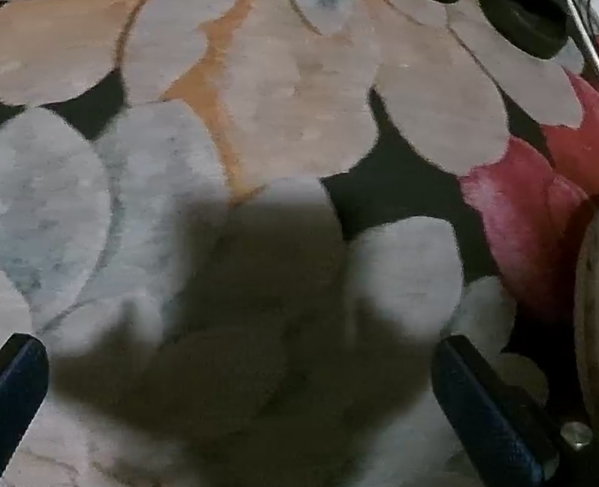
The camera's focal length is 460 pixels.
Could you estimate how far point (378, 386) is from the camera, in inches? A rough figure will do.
Roughly 9 in

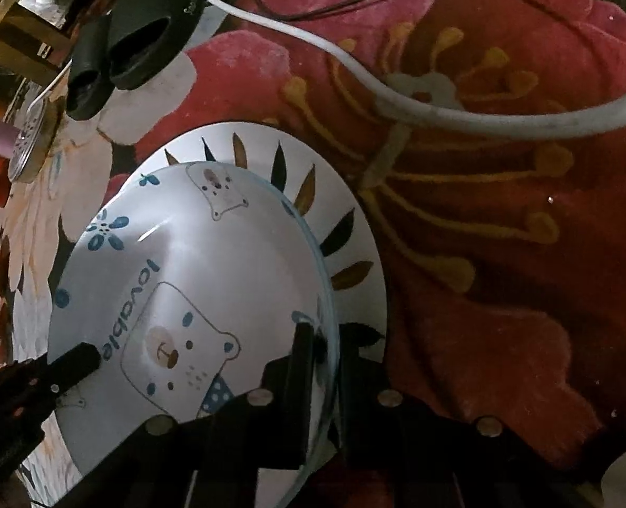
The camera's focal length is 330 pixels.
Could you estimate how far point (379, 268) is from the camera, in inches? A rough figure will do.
Roughly 5 in

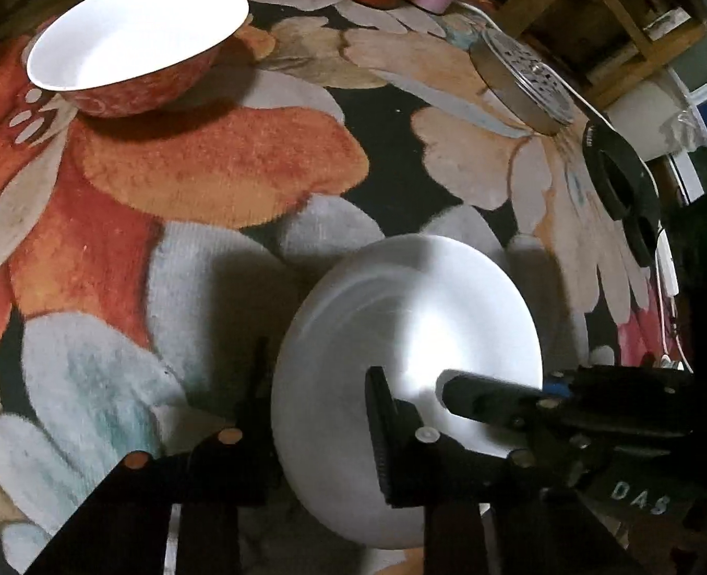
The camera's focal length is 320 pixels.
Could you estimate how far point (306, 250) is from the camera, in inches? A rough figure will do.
Roughly 6 in

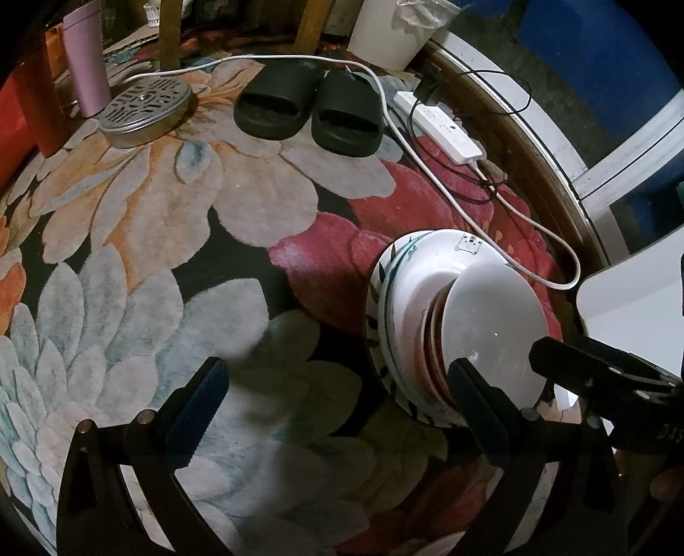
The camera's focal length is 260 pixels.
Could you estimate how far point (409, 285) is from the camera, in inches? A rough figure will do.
Roughly 8 in

